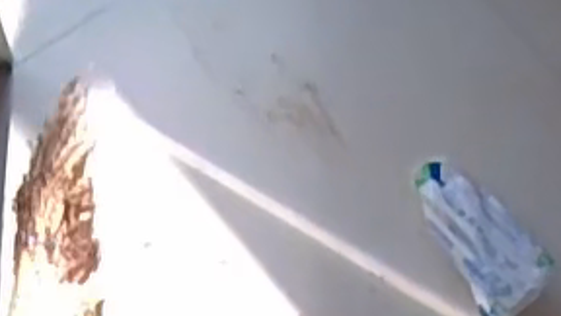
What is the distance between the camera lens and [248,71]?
1365 mm

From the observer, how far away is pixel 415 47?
4.501 feet

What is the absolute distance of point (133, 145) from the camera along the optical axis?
1285mm

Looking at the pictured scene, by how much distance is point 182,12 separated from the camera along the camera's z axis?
1376mm

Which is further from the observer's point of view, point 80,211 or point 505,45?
point 505,45

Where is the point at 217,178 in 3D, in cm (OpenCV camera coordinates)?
(-7.3, 2.3, 129.7)

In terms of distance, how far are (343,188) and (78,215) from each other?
0.340 meters

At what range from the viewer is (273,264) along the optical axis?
1.261 meters

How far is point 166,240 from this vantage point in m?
1.265

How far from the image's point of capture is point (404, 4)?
4.579 feet

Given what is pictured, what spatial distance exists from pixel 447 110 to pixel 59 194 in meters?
0.508

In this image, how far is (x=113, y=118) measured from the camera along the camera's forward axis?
4.184 ft

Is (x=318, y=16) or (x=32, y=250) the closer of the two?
(x=32, y=250)

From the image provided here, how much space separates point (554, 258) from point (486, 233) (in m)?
0.085

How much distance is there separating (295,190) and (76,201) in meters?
0.292

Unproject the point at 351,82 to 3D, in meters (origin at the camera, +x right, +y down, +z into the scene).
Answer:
(0.083, -0.088, 1.364)

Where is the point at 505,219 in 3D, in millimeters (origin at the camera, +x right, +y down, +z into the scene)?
(248, 69, 1279)

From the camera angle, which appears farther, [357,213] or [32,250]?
[357,213]

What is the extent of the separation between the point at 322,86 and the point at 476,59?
0.182 m

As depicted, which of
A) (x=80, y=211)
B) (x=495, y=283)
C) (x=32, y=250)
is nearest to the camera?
(x=32, y=250)

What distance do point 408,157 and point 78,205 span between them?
0.411 meters

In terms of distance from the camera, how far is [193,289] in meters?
1.245

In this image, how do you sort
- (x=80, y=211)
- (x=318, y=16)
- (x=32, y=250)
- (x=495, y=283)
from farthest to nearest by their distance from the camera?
(x=318, y=16) → (x=495, y=283) → (x=80, y=211) → (x=32, y=250)
